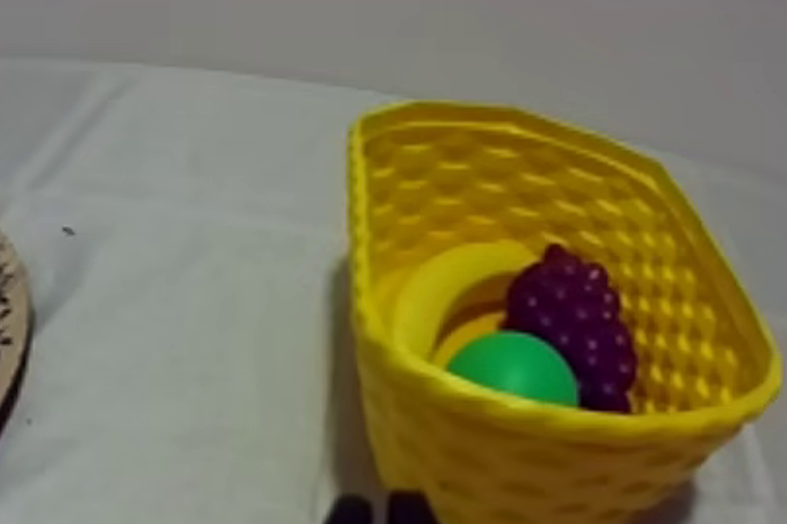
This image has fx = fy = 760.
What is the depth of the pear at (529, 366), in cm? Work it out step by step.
True span ≈ 5.3 cm
Edges: (460, 349), (575, 378)
Span in the image = sqrt((575 - 460)^2 + (378 - 349)^2) = 119 px
Depth = focal length * true span / span in the image = 760 * 5.3 / 119 = 33.8 cm
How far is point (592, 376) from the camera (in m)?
0.36
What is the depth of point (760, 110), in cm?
62.0
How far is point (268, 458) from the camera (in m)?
0.34
